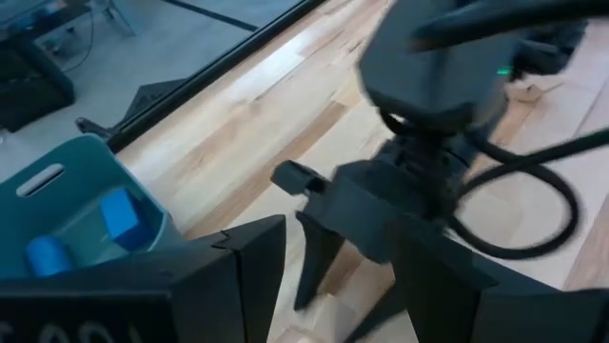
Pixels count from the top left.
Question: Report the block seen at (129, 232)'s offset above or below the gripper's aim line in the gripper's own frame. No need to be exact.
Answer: Down 0.11 meters.

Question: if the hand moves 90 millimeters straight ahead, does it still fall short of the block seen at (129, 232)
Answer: Yes.

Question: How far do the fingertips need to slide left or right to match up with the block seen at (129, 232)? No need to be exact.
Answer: Left 0.19 meters.

